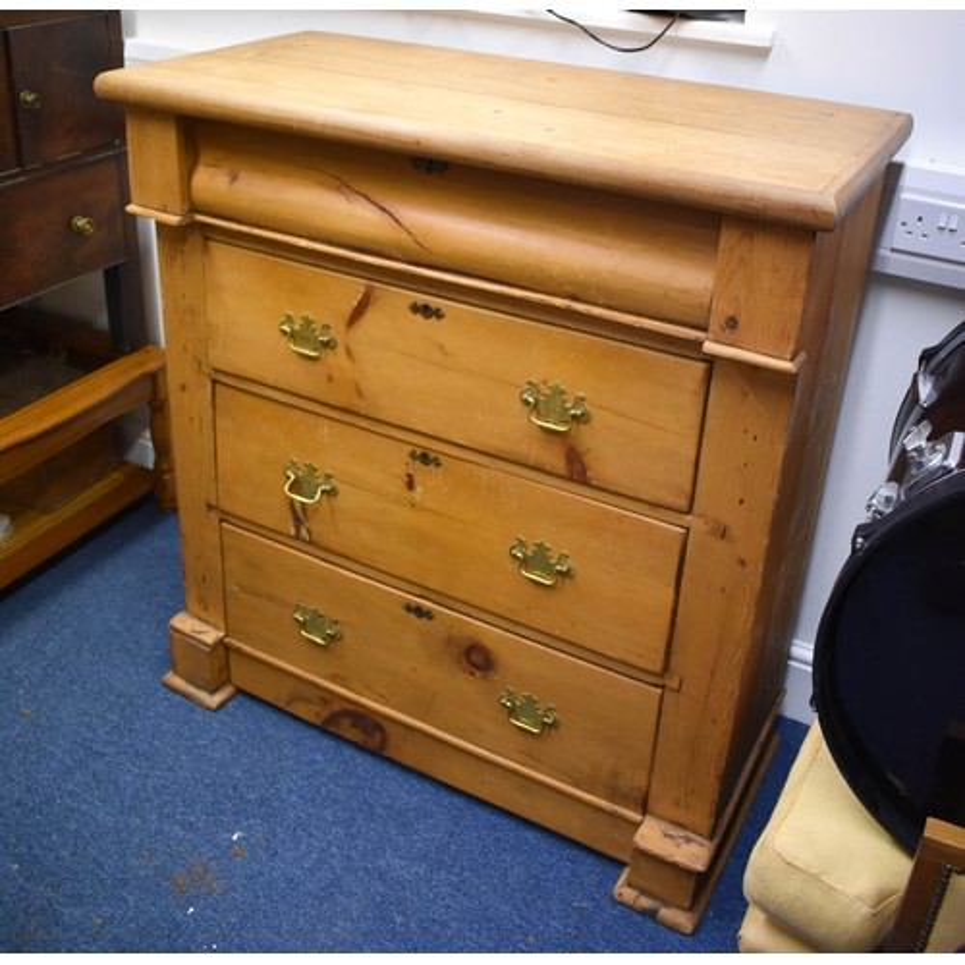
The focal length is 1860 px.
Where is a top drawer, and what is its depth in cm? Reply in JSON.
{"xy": [466, 220], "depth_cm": 256.4}
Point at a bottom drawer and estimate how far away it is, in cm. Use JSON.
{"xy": [444, 672], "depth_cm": 292.3}
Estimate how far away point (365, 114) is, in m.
2.545
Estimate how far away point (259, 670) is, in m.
3.163
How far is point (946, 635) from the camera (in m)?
2.286
